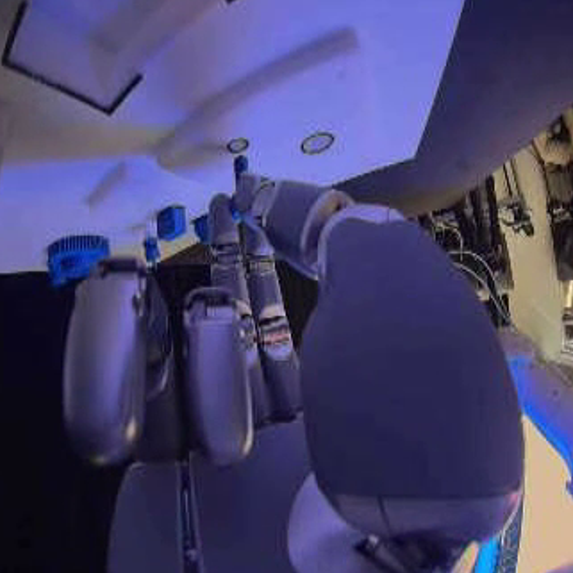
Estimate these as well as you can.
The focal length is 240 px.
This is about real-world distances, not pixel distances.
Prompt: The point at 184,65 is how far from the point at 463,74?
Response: Approx. 15.1 cm.

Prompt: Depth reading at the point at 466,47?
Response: Approx. 7.7 cm.

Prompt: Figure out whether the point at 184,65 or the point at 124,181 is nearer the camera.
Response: The point at 184,65.

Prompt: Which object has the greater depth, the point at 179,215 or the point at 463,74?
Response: The point at 179,215.

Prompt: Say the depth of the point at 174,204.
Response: Approx. 16.9 cm.

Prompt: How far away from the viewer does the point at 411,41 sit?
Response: Approx. 7.8 cm.

